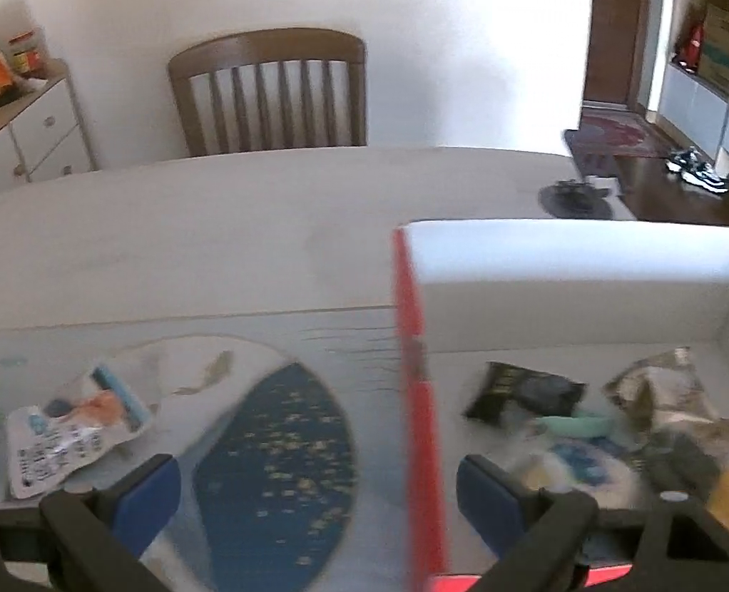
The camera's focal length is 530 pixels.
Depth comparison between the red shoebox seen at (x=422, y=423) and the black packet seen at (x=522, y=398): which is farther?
black packet

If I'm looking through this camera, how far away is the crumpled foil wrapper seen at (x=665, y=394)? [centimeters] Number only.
28.9

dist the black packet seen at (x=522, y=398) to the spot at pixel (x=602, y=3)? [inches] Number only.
118.9

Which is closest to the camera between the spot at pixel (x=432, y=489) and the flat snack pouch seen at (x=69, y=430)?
spot at pixel (x=432, y=489)

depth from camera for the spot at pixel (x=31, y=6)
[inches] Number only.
38.9

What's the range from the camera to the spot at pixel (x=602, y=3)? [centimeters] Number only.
245.0

